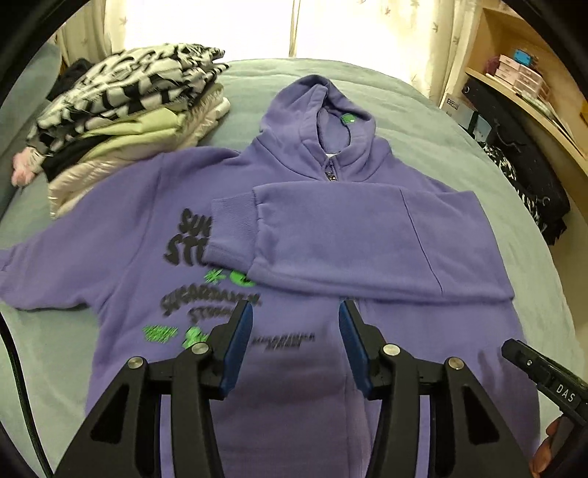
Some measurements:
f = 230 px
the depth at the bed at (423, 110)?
approximately 51 centimetres
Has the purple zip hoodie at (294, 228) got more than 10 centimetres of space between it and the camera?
yes
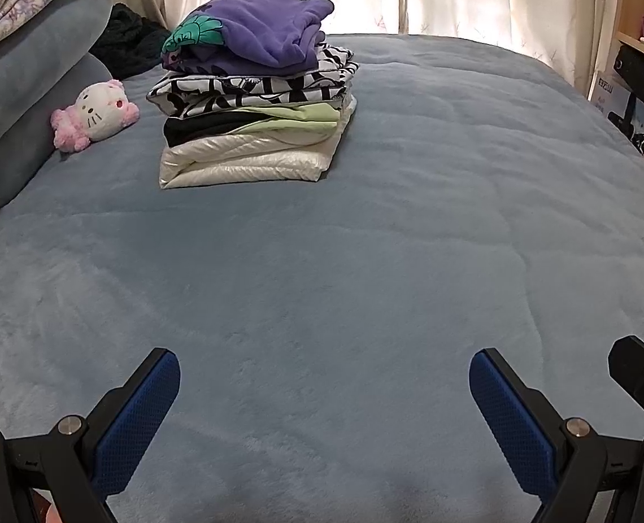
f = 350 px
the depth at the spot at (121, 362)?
approximately 29 centimetres
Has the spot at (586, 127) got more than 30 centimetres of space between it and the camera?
yes
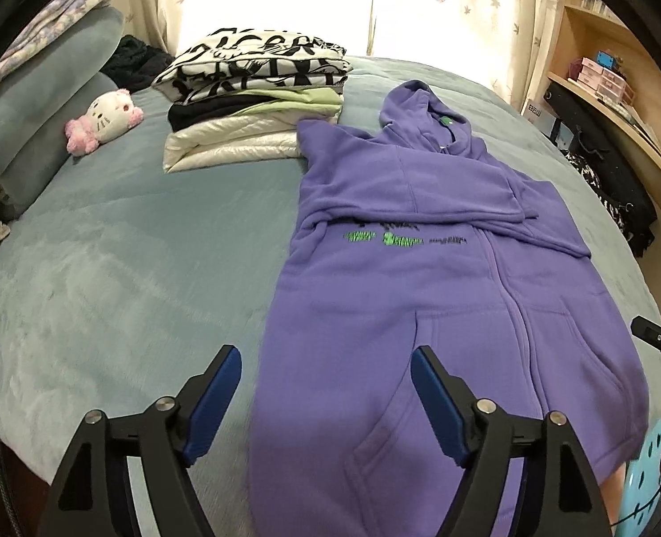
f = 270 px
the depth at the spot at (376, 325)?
approximately 21 centimetres
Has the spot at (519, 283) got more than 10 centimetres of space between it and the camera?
yes
